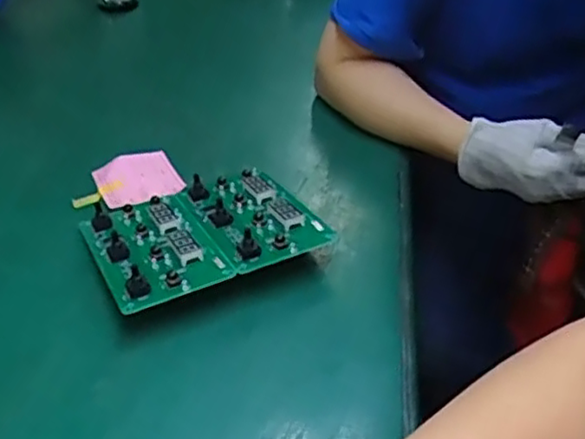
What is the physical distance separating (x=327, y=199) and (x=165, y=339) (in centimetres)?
24.1

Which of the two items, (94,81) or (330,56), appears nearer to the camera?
(330,56)

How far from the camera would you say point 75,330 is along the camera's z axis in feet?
1.82

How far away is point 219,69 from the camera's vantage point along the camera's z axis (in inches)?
35.01

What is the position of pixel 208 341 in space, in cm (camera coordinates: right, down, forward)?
(-6.8, 9.9, 54.5)

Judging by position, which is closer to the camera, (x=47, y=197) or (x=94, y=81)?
(x=47, y=197)

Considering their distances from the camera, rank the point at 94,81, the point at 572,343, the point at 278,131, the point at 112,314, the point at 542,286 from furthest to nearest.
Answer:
the point at 542,286 → the point at 94,81 → the point at 278,131 → the point at 112,314 → the point at 572,343

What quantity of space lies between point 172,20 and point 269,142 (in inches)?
15.15

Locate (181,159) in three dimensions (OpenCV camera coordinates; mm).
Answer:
(-126, -68, 759)

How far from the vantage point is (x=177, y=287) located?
1.822ft

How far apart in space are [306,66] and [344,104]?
74 mm

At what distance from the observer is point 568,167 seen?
2.139 feet

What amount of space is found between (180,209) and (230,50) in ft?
1.11

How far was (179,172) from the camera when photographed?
2.465ft

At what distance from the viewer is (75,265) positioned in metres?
0.62

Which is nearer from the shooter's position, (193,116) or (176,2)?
(193,116)

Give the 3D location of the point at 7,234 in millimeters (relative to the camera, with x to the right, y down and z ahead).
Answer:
(-281, 15, 651)

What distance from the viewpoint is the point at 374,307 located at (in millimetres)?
589

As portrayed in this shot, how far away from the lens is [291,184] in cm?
74.8

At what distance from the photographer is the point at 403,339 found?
56.2 cm

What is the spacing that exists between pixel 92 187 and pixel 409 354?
38.1 cm

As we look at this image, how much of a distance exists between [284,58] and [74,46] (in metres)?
0.39

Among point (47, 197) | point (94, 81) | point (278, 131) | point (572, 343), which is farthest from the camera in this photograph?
point (94, 81)
